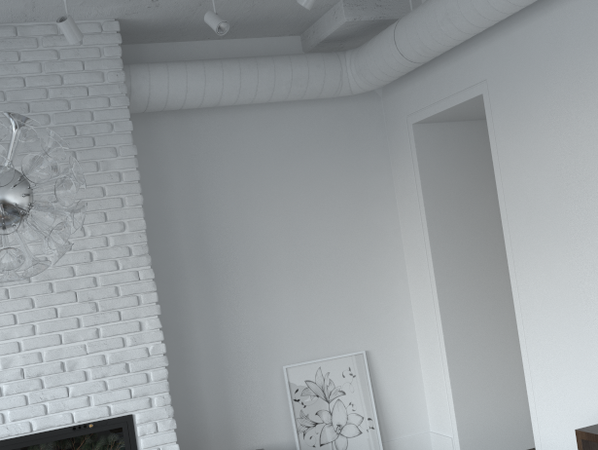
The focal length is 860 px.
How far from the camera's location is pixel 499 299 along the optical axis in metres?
6.25

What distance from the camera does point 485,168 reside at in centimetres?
631

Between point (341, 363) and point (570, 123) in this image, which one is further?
point (341, 363)

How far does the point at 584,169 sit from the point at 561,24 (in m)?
0.76

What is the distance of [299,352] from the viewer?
6128mm

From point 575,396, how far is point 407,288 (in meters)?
1.92

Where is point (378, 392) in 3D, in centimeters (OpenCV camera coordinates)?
(59, 123, 630)

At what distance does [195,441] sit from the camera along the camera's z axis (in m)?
5.83

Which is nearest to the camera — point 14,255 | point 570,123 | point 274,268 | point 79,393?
point 14,255

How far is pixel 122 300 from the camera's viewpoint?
5162 mm

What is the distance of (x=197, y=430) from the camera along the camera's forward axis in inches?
230

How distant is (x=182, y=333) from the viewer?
19.2ft

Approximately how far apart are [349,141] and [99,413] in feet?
8.78

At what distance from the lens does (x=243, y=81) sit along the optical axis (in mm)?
5658

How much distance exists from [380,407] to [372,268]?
1.02 meters

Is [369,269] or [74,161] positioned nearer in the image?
[74,161]

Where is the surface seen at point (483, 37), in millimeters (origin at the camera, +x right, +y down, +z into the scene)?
(1099, -1112, 5155)

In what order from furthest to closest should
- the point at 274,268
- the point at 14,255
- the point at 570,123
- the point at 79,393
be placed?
the point at 274,268 > the point at 79,393 > the point at 570,123 > the point at 14,255

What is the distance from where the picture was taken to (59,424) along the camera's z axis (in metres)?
4.98

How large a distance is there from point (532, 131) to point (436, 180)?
4.59 feet

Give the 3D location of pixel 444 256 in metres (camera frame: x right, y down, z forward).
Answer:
(1.04, 0.23, 6.13)

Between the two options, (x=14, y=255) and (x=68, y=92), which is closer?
(x=14, y=255)

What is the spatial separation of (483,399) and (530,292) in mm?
1414
